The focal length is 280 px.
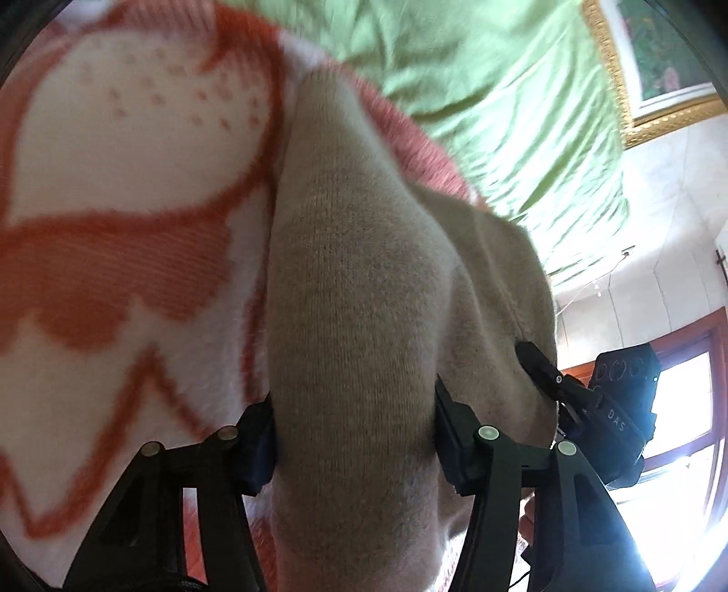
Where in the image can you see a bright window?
(682, 433)

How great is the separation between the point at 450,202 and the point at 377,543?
0.22m

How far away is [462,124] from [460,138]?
18mm

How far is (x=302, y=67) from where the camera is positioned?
0.467ft

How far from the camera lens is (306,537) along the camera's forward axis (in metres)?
0.07

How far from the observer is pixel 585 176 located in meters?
0.30

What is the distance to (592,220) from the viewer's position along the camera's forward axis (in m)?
0.41

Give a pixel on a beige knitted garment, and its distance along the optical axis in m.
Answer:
(355, 296), 0.093 m

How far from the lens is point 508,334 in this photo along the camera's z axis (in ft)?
0.62

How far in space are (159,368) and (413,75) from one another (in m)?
0.25

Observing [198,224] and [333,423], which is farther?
[198,224]

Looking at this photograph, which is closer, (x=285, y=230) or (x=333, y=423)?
(x=333, y=423)

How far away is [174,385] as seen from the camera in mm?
103

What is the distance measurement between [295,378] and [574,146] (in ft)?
1.35

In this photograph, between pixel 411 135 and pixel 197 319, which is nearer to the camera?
pixel 197 319

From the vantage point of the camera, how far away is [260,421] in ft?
0.27

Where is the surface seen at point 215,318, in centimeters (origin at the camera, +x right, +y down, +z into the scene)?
(-6.7, 0.5, 12.1)

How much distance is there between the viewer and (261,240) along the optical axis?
0.461 feet

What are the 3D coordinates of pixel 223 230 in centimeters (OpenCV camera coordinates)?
(-6.6, -3.7, 12.4)
